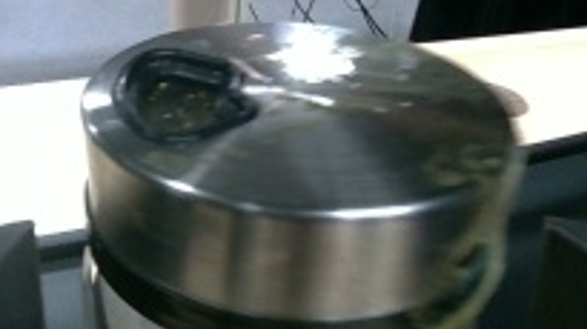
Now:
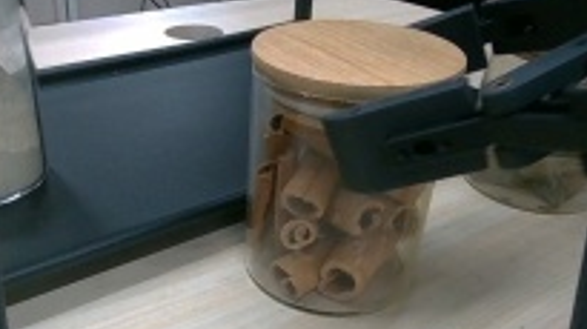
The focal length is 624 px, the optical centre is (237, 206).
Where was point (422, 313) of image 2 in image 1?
out of view
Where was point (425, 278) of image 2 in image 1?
out of view
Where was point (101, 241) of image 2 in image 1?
out of view
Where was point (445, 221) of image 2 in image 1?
out of view
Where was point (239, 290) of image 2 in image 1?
out of view
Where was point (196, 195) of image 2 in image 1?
out of view
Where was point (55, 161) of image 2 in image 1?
out of view
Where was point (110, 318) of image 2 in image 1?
out of view
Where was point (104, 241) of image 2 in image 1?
out of view
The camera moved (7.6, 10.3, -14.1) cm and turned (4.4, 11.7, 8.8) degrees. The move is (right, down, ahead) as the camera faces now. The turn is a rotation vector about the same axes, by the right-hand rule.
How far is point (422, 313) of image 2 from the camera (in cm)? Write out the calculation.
In image 1: out of view, so can't triangulate
Depth by eye ≈ 22.9 cm
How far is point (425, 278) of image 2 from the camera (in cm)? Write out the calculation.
In image 1: out of view, so can't triangulate
Depth by eye ≈ 24.8 cm
